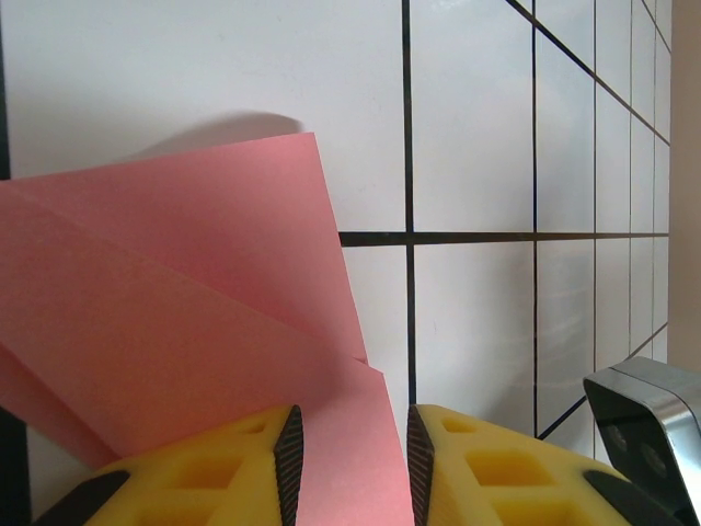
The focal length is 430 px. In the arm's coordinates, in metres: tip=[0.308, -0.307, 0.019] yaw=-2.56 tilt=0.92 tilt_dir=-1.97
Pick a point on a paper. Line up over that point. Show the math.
Paper: at (164, 307)
Where the gripper would land: (320, 411)
Error right in the picture: about -0.036 m
Error up in the picture: about 0.026 m
Picture right, in the arm's axes = (cos(yaw), sin(yaw)) = (cos(-2.56), sin(-2.56)) = (-0.836, -0.549)
Picture up, in the arm's axes = (-sin(yaw), cos(yaw)) = (0.549, -0.836)
Move = error right * picture right + error up * picture up = -0.036 * (-0.836, -0.549) + 0.026 * (0.549, -0.836) = (0.044, -0.002) m
New position = tip + move = (0.308, -0.307) + (0.044, -0.002) = (0.352, -0.309) m
Distance to move = sqrt(0.044^2 + (-0.002)^2) = 0.044 m
Lined up before moving (within 0.02 m)? 0.044 >= 0.02, so no
